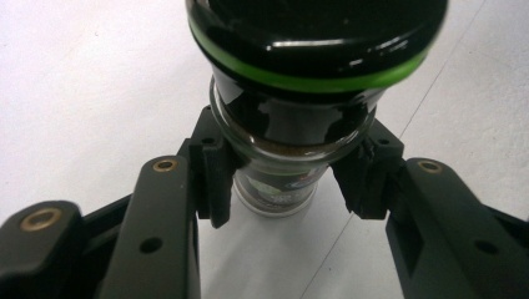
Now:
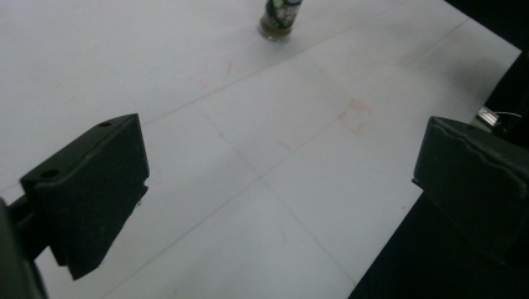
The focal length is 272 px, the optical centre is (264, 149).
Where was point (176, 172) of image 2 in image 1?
out of view
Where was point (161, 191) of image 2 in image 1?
out of view
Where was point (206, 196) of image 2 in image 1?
out of view
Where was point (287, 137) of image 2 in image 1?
out of view
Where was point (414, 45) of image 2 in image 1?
out of view
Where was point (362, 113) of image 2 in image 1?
out of view
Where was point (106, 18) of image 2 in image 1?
out of view
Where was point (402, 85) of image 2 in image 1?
out of view
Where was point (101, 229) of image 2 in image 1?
on the gripper
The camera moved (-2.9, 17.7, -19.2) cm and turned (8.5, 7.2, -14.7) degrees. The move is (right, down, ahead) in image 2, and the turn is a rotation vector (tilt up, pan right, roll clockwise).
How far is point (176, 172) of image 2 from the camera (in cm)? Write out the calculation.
In image 1: out of view, so can't triangulate
Estimated depth ≈ 20.5 cm
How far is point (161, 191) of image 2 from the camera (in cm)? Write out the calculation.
In image 1: out of view, so can't triangulate
Estimated depth ≈ 19.5 cm
